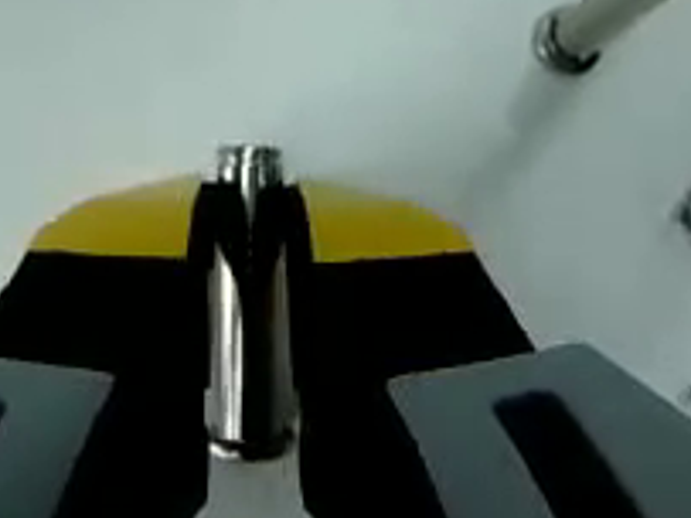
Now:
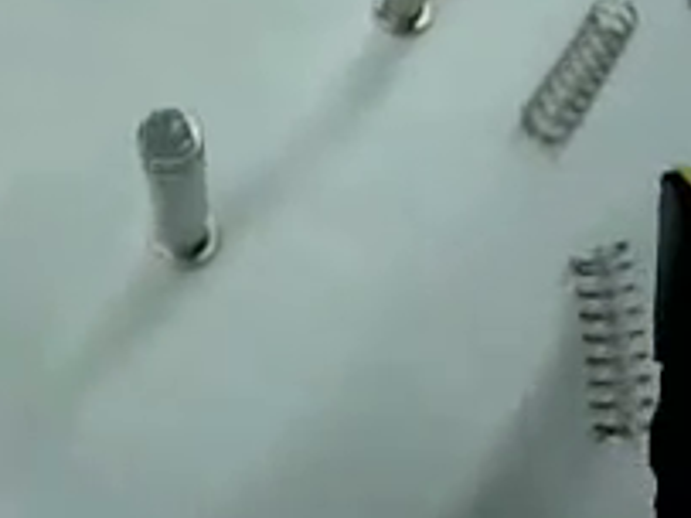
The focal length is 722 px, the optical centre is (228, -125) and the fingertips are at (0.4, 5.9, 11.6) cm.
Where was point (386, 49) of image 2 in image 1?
[547, 92]
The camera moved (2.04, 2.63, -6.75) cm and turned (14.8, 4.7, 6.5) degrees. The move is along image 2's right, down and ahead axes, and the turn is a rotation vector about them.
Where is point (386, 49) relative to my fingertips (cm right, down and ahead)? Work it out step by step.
In image 1: (547, 92)
Lens distortion: significant, but it mostly cancels in the depth
Corrected for the turn = (547, 92) rotated by (-14.8, -4.7, -6.5) degrees = (545, 265)
Shift in y = 265 - 49 = 216 px
Pixels from centre = 265 - (-125) = 390 px
Depth = (focal length × move down - pixels from centre × move ahead) / shift = (722 × 2.63 - 390 × (-6.75)) / 216 = (1898.86 - (-2632.5)) / 216 = 4531.36 / 216 = 21.0 cm
Right of the camera ≈ 4.8 cm
Down from the camera ≈ 5.2 cm
From the fingertips = (right, down, depth) - fingertips = (4.8, 5.2, 21.0) - (0.4, 5.9, 11.6) = (4.4, -0.7, 9.4) cm
Between the fingers? no
